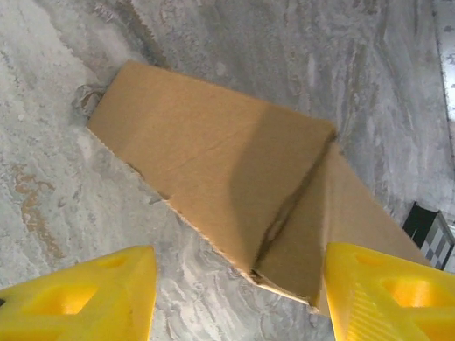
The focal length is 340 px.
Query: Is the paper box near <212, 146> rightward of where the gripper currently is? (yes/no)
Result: no
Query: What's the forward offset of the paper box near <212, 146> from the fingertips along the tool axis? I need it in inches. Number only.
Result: 1.9
